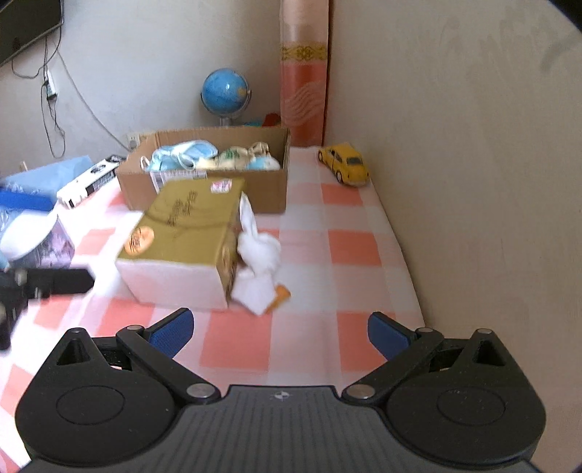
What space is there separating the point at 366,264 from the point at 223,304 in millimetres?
149

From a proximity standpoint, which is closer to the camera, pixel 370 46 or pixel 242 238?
pixel 242 238

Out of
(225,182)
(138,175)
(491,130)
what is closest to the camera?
(491,130)

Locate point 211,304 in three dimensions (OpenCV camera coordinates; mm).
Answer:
(-62, 47, 223)

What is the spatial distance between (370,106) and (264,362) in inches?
16.10

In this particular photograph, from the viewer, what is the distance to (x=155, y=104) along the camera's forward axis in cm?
109.8

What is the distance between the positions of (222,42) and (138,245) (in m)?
1.170

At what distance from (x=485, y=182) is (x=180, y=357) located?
0.268 m

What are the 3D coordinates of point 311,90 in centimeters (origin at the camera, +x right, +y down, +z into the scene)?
(8.7, -50.3, 74.8)

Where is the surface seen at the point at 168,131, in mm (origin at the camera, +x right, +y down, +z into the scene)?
(-188, -193, 385)

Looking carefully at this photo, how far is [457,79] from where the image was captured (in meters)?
0.158

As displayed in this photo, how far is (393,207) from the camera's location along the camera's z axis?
1.052 ft

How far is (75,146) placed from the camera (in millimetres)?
1177

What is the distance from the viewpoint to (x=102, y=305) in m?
0.227

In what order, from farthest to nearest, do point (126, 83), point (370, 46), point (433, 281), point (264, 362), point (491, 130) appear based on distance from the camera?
point (126, 83) > point (370, 46) > point (433, 281) > point (264, 362) > point (491, 130)

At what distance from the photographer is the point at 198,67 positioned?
994 millimetres

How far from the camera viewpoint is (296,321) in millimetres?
223

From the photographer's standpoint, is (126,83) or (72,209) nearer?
(72,209)

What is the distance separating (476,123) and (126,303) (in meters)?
0.343

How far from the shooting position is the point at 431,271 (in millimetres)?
227

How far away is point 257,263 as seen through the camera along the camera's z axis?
241 millimetres

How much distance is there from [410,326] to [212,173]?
259mm

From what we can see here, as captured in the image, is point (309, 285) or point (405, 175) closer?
point (309, 285)
